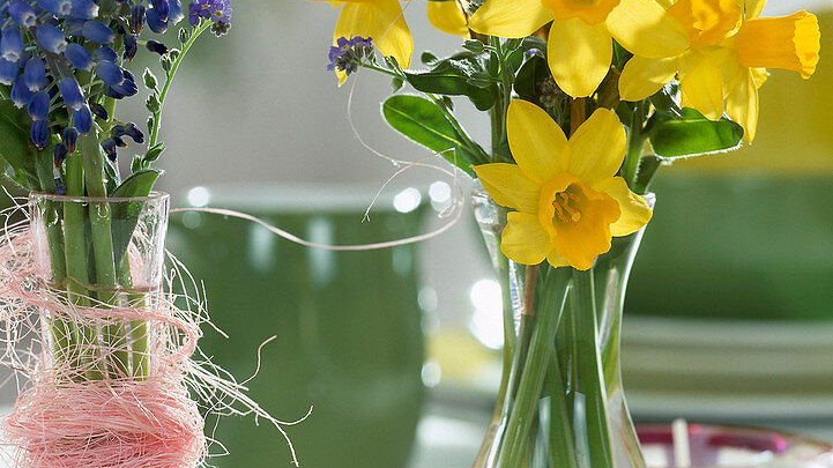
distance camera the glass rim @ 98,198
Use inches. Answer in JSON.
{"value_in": 22.0}
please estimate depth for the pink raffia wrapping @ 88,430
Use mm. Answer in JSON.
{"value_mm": 566}
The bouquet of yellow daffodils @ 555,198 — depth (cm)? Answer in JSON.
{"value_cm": 56.2}
